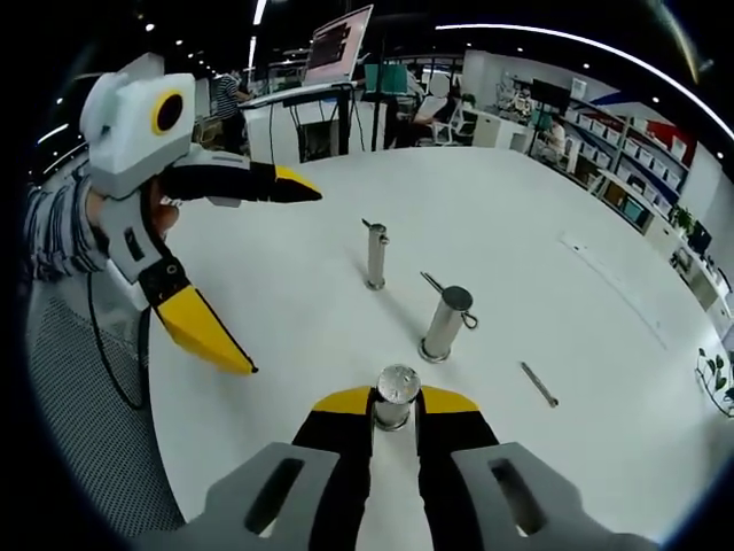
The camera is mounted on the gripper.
Comparing the spare cotter pin near (538, 385) and point (260, 212), the more distant object is point (260, 212).
Comparing point (278, 339) and point (306, 204), the more distant object is point (306, 204).
Comparing point (384, 442) and point (178, 321), the more distant object is point (384, 442).
Comparing point (395, 78) and point (459, 237), the more distant object is point (395, 78).
The distance separating point (384, 442) and the spare cotter pin near (538, 385) is roughly 13.2 centimetres.
The distance separating point (260, 212) and point (395, 78) is roughly 158.7 centimetres.
